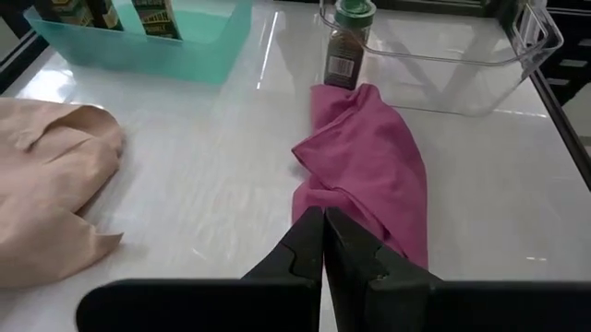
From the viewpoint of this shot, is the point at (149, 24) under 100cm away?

yes

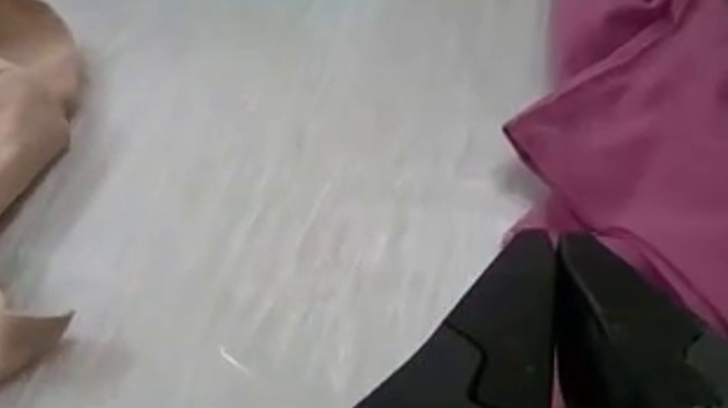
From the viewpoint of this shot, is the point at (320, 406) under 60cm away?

yes

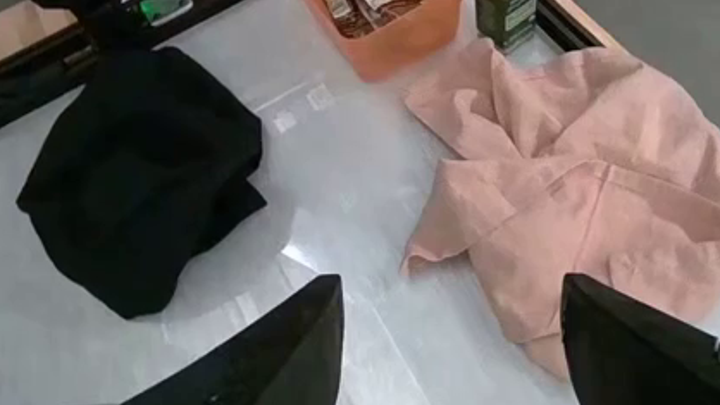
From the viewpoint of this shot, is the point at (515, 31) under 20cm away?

no

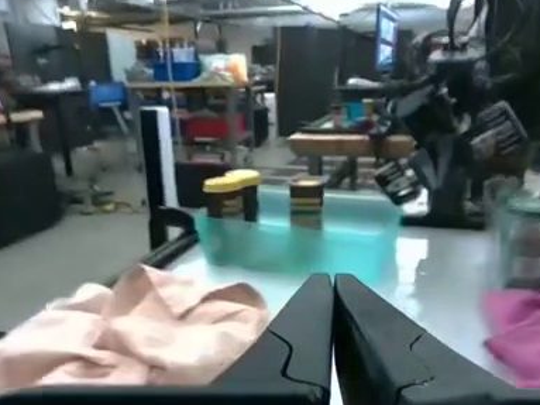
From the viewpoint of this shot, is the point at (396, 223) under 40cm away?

no

